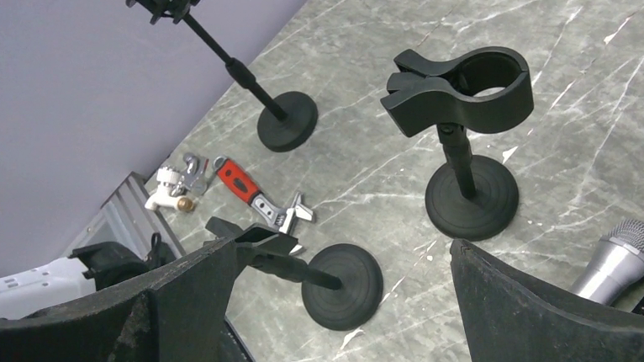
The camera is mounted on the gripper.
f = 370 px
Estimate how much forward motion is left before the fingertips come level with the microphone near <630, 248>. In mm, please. 99 millimeters
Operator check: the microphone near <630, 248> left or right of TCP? right
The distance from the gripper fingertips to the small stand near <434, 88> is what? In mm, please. 146 millimeters
